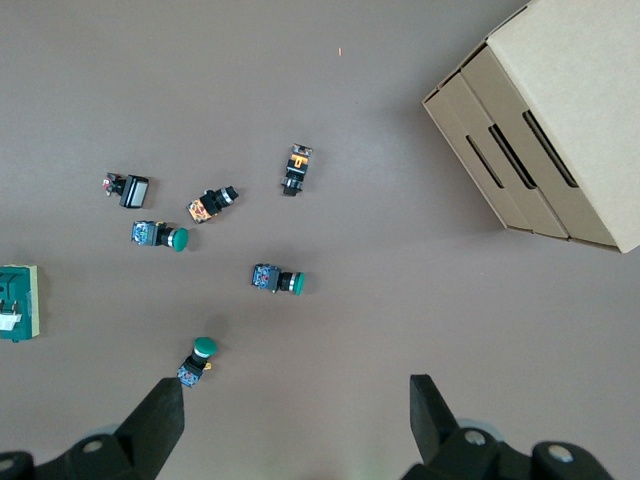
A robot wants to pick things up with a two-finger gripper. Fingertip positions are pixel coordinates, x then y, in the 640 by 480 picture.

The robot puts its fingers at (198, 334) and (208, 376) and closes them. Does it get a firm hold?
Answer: Yes

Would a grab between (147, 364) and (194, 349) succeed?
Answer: No

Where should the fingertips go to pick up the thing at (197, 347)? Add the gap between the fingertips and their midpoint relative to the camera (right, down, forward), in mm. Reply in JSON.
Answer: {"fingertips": [[176, 362], [224, 348]], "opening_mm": 86, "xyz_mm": [-203, 190, 644]}

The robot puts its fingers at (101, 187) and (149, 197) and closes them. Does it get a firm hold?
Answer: Yes

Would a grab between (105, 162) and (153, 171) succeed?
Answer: No

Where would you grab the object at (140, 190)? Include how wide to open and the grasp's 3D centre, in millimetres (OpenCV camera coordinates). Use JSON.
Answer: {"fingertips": [[125, 167], [127, 212]], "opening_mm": 71, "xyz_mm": [-310, -81, 610]}

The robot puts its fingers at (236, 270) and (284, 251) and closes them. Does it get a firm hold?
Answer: No

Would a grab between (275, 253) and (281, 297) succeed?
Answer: Yes

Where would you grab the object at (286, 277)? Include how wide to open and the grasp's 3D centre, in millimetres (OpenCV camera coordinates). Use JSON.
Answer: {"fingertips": [[275, 294], [283, 260]], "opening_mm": 57, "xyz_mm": [-69, 58, 625]}

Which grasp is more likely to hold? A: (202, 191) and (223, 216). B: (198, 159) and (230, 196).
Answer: A

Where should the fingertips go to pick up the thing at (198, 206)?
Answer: [[205, 187], [226, 216]]

